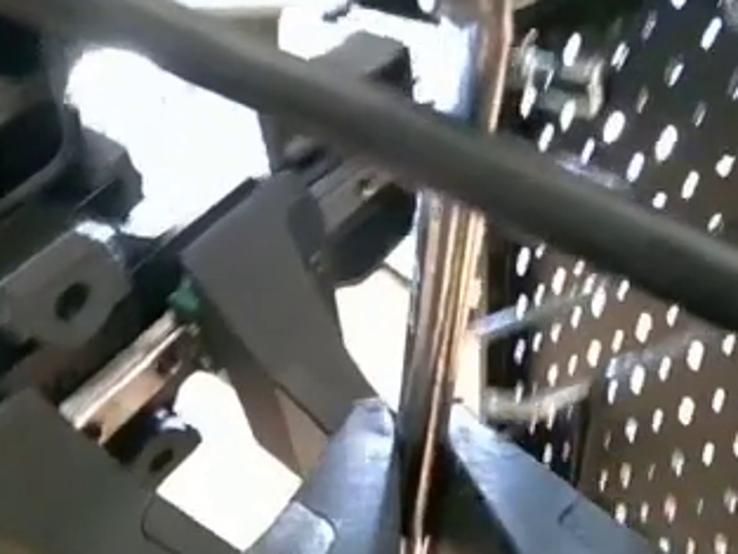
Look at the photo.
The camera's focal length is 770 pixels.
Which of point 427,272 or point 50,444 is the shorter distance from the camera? point 427,272
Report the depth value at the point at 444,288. 0.083m
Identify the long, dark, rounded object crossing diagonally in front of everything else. A thick dark cable or tube
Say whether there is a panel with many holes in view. Yes, there is.
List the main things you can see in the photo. A shiny upright metal bar between two gripper jaws, a thick dark cable or tube, a perforated dark panel with metal hooks, and several dark grey mechanical parts.
